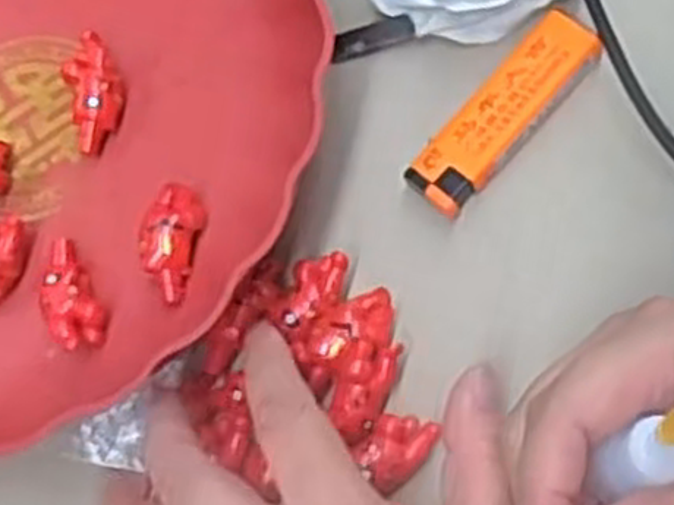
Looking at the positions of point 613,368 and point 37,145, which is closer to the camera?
point 613,368

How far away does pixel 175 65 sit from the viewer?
0.409 meters

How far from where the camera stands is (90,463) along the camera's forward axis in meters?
0.376

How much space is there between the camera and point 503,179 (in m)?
0.369

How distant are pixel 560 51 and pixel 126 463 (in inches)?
7.85

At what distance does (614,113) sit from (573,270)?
5.5 centimetres

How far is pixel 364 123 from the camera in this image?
15.55 inches

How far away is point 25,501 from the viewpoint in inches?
14.79

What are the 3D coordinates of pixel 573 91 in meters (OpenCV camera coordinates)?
(0.080, -0.055, 0.366)

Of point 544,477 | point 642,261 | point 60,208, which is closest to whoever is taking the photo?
point 544,477

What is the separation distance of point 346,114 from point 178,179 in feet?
0.210

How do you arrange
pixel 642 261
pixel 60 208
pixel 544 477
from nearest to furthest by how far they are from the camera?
pixel 544 477 < pixel 642 261 < pixel 60 208

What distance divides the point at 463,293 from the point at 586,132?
0.226 feet

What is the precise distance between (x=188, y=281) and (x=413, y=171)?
8.4cm

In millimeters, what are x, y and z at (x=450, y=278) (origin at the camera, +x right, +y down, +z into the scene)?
(38, 9, 367)

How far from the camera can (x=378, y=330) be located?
355 millimetres

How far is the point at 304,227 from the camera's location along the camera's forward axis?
0.386 meters

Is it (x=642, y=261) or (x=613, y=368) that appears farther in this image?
(x=642, y=261)

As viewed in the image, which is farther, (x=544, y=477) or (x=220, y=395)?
(x=220, y=395)

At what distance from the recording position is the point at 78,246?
39.7cm

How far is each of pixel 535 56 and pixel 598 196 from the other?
0.175 feet

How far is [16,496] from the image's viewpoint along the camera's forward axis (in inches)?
14.84

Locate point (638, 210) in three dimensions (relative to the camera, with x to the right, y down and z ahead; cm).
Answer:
(10.1, -1.4, 35.9)
